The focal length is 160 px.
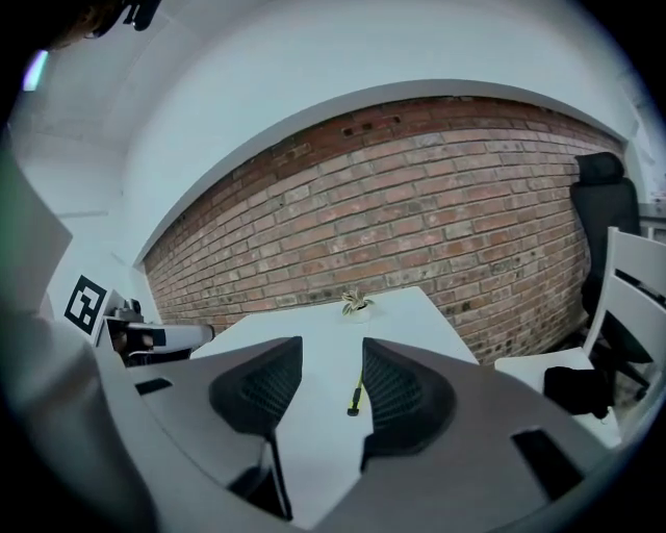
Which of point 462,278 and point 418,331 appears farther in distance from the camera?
point 462,278

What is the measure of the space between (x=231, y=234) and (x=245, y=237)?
93 mm

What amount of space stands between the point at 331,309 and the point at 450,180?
0.625m

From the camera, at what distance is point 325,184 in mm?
542

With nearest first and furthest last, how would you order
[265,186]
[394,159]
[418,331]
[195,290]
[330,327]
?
[418,331] < [330,327] < [394,159] < [265,186] < [195,290]

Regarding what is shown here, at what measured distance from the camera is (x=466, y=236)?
456mm

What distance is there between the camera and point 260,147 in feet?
1.641

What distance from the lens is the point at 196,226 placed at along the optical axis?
73.8cm

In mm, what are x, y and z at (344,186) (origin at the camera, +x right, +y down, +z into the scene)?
(37, -273, 528)

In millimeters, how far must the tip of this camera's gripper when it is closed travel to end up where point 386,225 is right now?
488

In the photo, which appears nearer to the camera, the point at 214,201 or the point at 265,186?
the point at 265,186

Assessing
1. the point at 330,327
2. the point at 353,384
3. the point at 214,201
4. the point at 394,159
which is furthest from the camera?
the point at 214,201

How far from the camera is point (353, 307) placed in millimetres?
373

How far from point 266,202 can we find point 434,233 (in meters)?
0.658

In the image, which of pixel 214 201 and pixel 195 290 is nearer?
pixel 214 201

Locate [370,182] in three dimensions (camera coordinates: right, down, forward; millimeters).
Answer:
(127, -281, 506)

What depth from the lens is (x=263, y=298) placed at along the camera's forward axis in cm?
68.9

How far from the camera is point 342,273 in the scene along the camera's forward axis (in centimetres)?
58.2

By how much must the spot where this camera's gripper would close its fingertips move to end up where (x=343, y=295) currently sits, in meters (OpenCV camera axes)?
(0.033, 0.034, 0.319)

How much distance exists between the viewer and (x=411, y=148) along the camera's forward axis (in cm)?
44.9

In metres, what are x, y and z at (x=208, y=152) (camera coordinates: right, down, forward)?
(-0.540, -0.476, 0.481)

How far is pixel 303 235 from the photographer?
59.4 centimetres

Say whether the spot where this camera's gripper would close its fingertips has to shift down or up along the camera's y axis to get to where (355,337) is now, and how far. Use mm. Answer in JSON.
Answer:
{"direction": "down", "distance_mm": 120}

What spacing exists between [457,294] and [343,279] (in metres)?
0.435

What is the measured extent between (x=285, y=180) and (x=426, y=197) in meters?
0.530

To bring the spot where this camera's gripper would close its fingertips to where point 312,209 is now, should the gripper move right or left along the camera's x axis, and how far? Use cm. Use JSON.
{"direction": "left", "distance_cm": 7.5}

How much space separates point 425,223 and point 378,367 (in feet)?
1.758
